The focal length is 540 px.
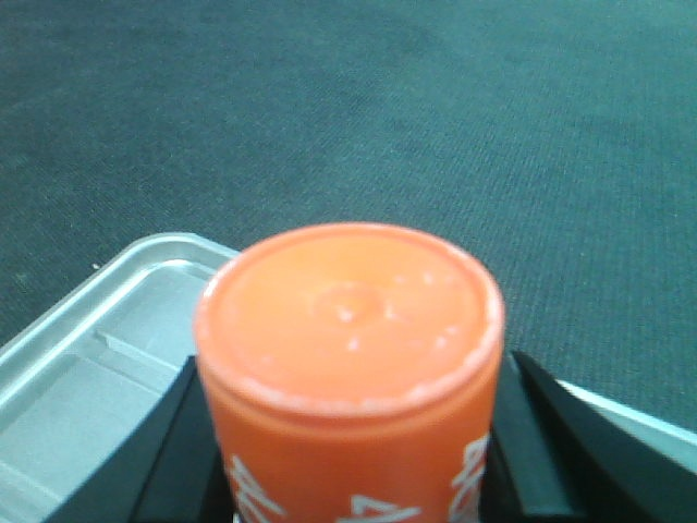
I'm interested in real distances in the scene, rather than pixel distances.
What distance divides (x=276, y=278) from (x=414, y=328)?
0.023 metres

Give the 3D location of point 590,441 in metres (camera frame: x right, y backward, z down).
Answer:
(0.034, -0.076, 0.028)

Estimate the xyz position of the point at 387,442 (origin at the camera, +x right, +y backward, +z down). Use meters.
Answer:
(0.005, -0.064, 0.024)

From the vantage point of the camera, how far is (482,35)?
1.347 ft

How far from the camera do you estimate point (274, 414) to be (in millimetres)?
63

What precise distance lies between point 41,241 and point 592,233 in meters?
0.221

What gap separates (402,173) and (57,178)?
0.492 ft

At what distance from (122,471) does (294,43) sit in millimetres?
330

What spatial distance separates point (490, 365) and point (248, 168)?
0.195 meters

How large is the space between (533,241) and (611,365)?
2.47 inches

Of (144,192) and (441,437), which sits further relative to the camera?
(144,192)

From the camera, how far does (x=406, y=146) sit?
276 mm

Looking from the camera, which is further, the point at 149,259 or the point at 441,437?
the point at 149,259

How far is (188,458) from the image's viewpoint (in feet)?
0.253

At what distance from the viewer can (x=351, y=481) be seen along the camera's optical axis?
2.61 inches

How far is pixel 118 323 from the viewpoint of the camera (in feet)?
0.561

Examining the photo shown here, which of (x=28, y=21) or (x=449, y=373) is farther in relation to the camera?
(x=28, y=21)

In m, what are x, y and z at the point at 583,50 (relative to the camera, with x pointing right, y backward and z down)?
(0.176, -0.406, -0.144)

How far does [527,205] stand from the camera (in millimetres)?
248

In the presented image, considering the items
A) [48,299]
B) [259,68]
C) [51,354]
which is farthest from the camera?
[259,68]

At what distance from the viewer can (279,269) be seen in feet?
0.274

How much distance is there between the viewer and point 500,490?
77 mm

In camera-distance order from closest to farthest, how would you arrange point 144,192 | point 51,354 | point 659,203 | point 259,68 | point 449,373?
point 449,373
point 51,354
point 144,192
point 659,203
point 259,68
